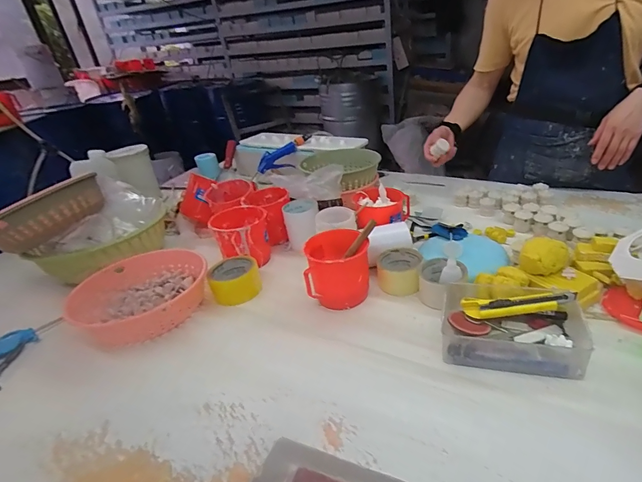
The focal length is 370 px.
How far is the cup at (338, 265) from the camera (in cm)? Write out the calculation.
Edge pixels: (339, 228), (338, 310)
Actual size ≈ 15.1 cm
Size in pixels = sqrt((339 - 338)^2 + (310 - 228)^2) = 82 px
Distance = focal length * actual size / size in pixels = 370 * 15.1 / 82 = 68.1 cm
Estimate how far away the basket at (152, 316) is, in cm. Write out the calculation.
Edge pixels: (64, 319), (206, 262)
Actual size ≈ 29.5 cm
Size in pixels = sqrt((206 - 64)^2 + (319 - 262)^2) = 153 px
Distance = focal length * actual size / size in pixels = 370 * 29.5 / 153 = 71.3 cm
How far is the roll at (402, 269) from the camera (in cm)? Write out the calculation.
Edge pixels: (399, 247), (399, 296)
Actual size ≈ 9.5 cm
Size in pixels = 296 - 247 = 49 px
Distance = focal length * actual size / size in pixels = 370 * 9.5 / 49 = 71.7 cm
